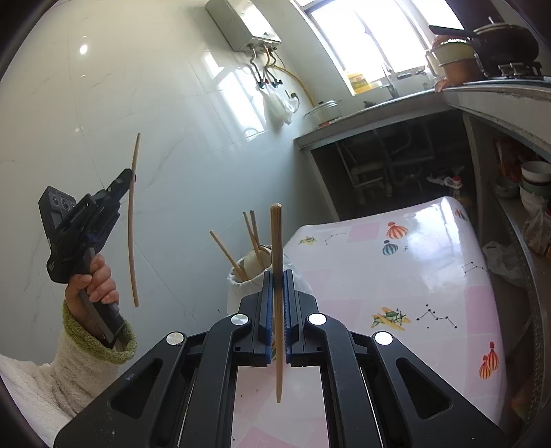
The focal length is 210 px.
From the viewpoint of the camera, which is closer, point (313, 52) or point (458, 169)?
point (458, 169)

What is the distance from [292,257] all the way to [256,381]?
390 millimetres

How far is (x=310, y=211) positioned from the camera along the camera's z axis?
1.29 m

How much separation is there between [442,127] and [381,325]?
51.23 inches

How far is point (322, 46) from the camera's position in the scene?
1.21m

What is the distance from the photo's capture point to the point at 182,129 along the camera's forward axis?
71.8 centimetres

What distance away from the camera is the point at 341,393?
0.04 m

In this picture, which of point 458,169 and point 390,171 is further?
point 390,171

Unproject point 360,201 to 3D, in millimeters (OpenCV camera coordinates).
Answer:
(682, -226, 1734)

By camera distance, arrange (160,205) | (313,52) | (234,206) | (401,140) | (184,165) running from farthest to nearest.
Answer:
(313,52)
(401,140)
(234,206)
(184,165)
(160,205)

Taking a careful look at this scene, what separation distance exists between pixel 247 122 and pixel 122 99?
0.63m

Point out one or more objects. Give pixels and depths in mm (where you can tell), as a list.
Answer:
- white tiled wall [155, 121]: 633 mm
- white holder [257, 272]
- pink patterned table [396, 276]: 378 mm

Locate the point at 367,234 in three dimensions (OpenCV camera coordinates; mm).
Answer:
(241, 21, 559)

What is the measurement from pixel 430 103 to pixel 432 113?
5.5 centimetres

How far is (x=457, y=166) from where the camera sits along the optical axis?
0.94m

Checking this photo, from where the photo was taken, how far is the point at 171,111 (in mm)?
681

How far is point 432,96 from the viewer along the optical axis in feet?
2.20

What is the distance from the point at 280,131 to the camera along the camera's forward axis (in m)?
1.17
